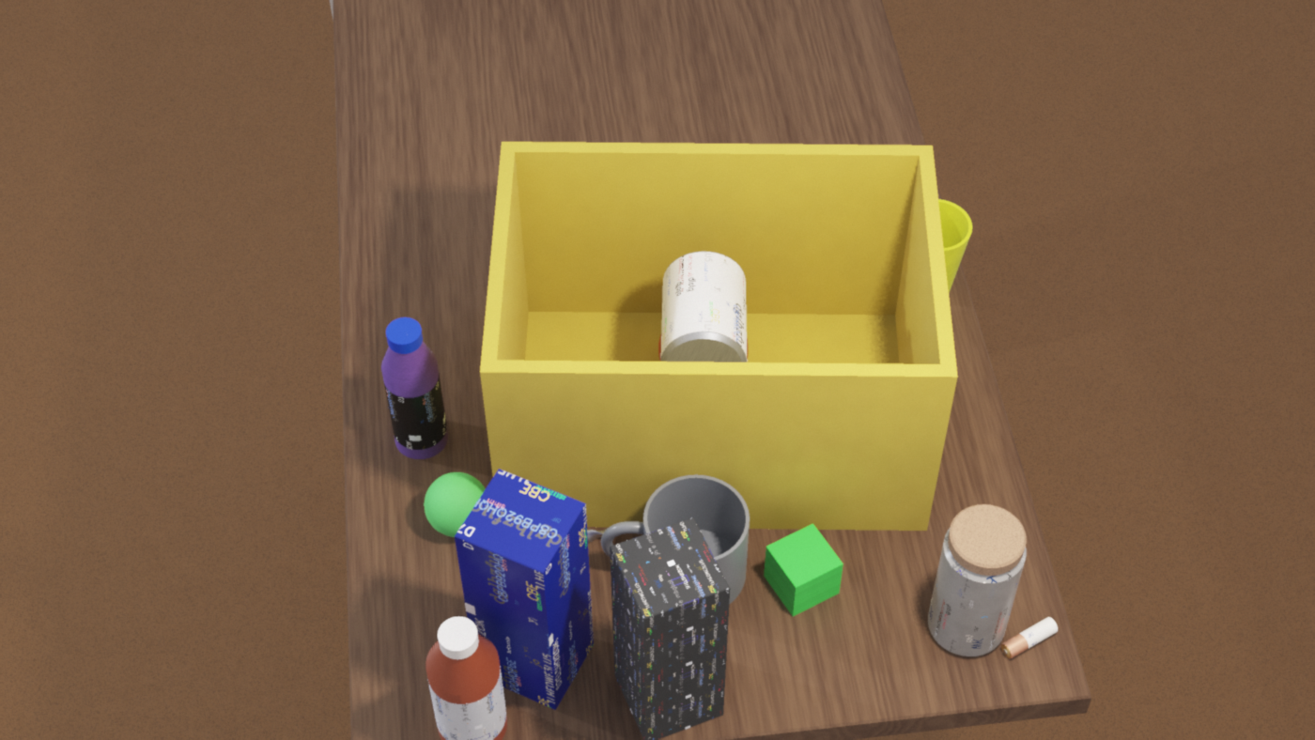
Q1. Are the camera and the jar at pixel (977, 579) separated by more than 70 centimeters? (Y/N)
A1. Y

Q2. Please report the distance between the lens and the spot at (312, 14). In centimeters, please.
A2. 347 centimeters

Q3. Find the depth of the can at pixel (703, 310). In centimeters, please.
A3. 160 centimeters

